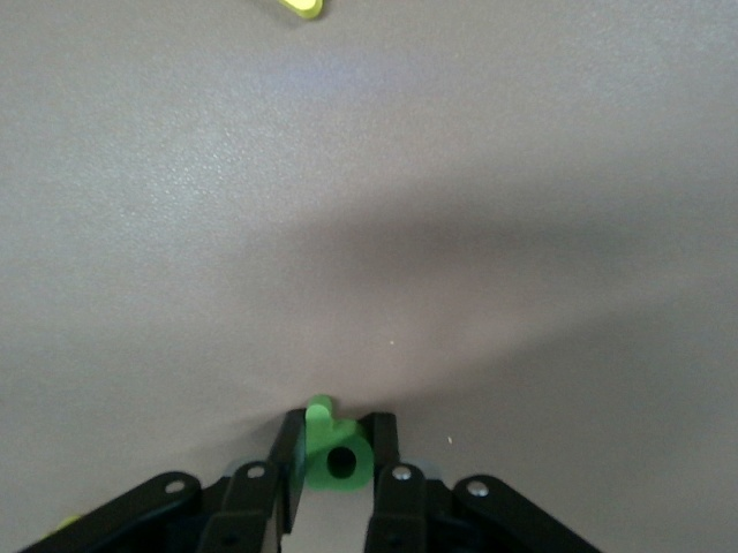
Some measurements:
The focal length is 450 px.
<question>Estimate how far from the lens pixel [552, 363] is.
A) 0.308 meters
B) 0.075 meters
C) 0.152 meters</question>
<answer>C) 0.152 meters</answer>
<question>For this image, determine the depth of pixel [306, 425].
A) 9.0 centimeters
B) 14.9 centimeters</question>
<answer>B) 14.9 centimeters</answer>
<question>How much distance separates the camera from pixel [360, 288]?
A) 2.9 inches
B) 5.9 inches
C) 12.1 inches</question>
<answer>B) 5.9 inches</answer>
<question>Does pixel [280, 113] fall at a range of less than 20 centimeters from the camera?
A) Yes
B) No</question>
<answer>A) Yes</answer>
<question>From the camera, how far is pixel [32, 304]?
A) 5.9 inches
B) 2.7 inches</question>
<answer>A) 5.9 inches</answer>
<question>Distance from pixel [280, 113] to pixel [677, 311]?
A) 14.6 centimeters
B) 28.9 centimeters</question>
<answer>A) 14.6 centimeters</answer>
